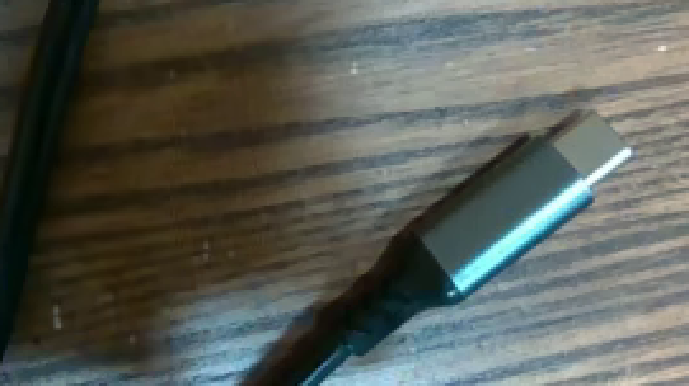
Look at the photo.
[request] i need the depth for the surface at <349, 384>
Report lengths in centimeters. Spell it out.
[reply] eleven centimetres
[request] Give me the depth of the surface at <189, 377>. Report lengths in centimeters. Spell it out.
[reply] eleven centimetres
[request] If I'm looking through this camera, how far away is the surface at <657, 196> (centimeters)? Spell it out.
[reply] eleven centimetres
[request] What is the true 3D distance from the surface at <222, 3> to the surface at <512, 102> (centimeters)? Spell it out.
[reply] four centimetres
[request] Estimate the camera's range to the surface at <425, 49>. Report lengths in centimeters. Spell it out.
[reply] ten centimetres
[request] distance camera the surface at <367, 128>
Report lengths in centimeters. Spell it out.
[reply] ten centimetres
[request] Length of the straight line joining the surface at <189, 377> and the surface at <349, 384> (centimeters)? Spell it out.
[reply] two centimetres
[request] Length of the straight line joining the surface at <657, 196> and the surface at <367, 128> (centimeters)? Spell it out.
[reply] four centimetres
